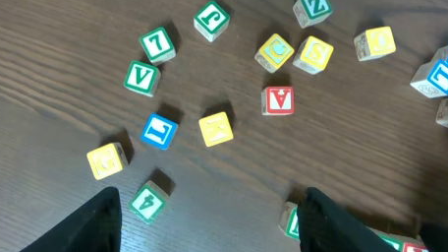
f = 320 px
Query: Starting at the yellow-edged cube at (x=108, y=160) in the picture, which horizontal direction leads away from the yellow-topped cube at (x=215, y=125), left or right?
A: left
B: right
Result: A: left
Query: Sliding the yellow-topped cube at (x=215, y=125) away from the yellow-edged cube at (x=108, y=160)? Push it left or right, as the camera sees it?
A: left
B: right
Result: B: right
